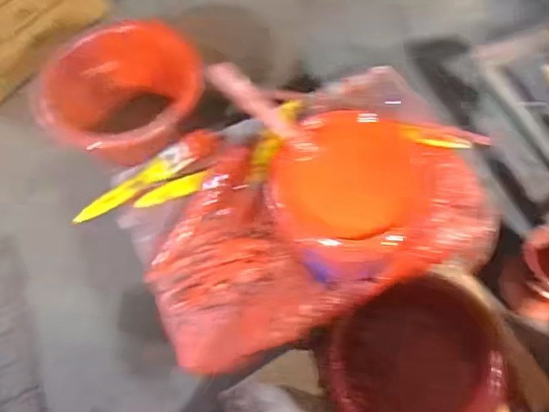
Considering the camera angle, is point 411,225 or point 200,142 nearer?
point 411,225

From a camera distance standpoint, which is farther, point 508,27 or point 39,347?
point 508,27

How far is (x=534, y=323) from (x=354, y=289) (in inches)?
12.09

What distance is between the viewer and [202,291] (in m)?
0.557

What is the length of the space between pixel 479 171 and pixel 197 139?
1.434 feet

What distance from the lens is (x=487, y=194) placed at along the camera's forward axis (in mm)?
748

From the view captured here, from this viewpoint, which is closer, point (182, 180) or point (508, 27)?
point (182, 180)

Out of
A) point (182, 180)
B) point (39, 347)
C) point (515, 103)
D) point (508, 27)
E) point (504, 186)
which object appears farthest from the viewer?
point (508, 27)

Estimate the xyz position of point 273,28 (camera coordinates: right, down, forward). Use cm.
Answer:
(0.2, -32.4, 93.8)

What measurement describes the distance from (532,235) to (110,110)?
0.608 m

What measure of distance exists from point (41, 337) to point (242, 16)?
635mm

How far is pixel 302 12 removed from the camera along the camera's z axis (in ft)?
3.252

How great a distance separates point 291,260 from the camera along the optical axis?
54.5cm

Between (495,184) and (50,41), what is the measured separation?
745mm

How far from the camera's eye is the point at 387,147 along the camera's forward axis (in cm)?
52.0

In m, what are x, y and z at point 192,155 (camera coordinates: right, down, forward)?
(-0.093, -0.058, 0.608)

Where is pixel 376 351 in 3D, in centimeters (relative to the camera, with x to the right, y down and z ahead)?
(14.3, 20.5, 68.5)

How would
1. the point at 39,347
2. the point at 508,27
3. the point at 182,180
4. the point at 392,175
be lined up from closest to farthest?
the point at 392,175 < the point at 182,180 < the point at 39,347 < the point at 508,27

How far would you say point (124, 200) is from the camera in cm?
60.1

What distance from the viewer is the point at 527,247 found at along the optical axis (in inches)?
23.52

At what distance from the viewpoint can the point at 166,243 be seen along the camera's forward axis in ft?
1.866

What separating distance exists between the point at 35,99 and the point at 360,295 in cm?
51.3

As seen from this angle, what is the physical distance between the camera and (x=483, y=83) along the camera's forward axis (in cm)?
71.6
